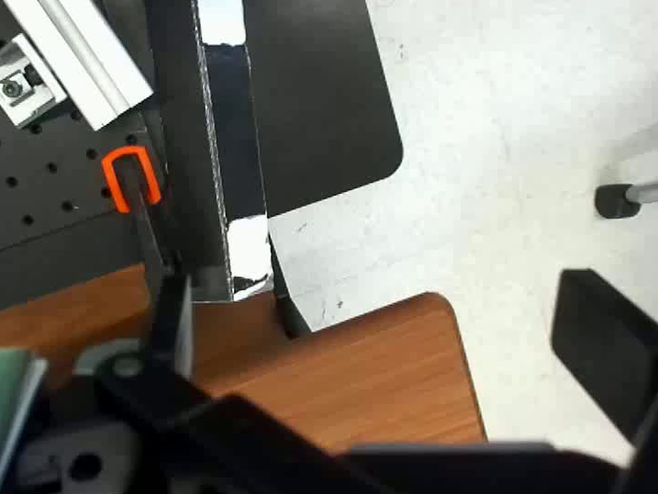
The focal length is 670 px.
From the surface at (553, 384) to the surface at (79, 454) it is 139.4 cm.
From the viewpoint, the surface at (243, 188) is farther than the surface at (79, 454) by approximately 32.2 cm.
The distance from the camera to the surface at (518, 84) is 122.6 cm.
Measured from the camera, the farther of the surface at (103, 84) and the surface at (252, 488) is the surface at (103, 84).
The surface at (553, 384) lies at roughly 139.7 cm from the camera.
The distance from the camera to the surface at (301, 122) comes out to 44.6 cm.
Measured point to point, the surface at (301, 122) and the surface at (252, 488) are 38.1 cm apart.
